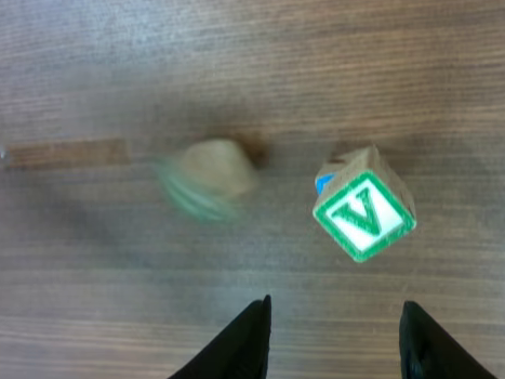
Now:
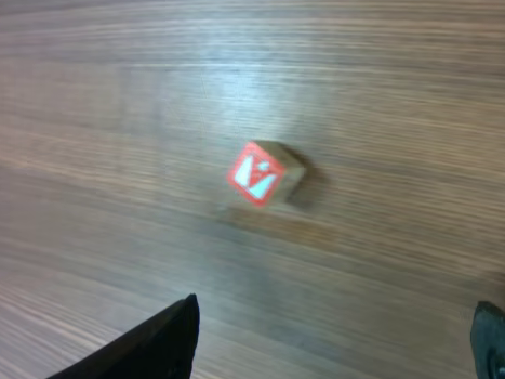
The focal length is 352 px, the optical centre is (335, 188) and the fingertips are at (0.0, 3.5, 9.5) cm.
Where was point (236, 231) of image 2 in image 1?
[29, 174]
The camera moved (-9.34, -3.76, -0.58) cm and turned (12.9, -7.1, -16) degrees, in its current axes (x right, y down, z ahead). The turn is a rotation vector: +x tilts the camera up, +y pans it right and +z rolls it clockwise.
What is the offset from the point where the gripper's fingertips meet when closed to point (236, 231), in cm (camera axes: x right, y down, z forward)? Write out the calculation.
In image 1: (29, 174)
Lens distortion: small
Without the rotation = (29, 174) rotated by (-12.9, 7.1, 16) degrees = (104, 180)
Disparity in x = 104 − 236 = -132 px
Pixels from centre = 104 − 335 = -231 px
Depth = (focal length × move right − pixels from centre × move ahead) ÷ disparity = (352 × (-9.34) − (-231) × (-0.58)) ÷ (-132) = (-3287.68 − 133.98) ÷ (-132) = -3421.66 ÷ (-132) = 25.9 cm
Right of the camera = (x − centre x) × depth ÷ focal length = (236 − 335) × 25.9 ÷ 352 = -7.3 cm
Down from the camera = (y − centre y) × depth ÷ focal length = (231 − 188) × 25.9 ÷ 352 = 3.2 cm
From the fingertips = (right, down, depth) − fingertips = (-7.3, 3.2, 25.9) − (0.0, 3.5, 9.5) = (-7.3, -0.3, 16.4) cm
Would the fingertips close on that exact spot? no
